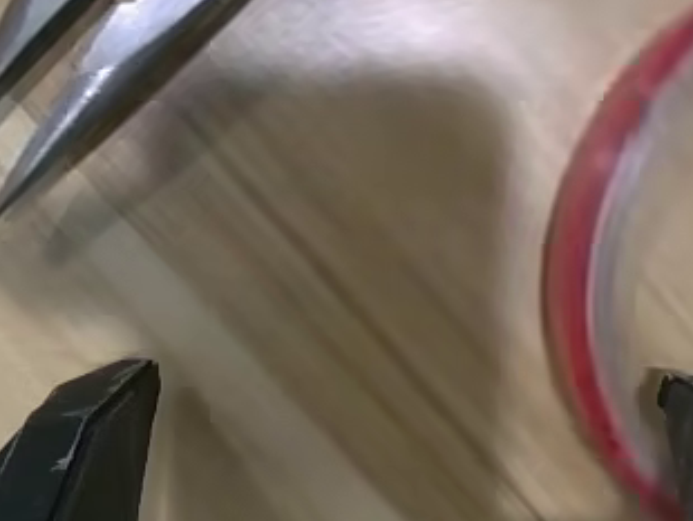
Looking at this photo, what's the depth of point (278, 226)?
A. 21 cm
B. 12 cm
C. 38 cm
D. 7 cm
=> B. 12 cm
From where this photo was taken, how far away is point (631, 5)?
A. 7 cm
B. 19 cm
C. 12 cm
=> C. 12 cm
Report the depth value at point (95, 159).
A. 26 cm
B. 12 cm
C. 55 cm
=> B. 12 cm
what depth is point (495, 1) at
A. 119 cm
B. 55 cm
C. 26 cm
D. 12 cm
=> D. 12 cm
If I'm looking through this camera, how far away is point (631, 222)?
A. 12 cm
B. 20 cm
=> A. 12 cm
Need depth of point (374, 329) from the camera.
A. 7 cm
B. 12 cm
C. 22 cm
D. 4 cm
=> B. 12 cm
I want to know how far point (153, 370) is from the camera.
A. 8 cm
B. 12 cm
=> B. 12 cm
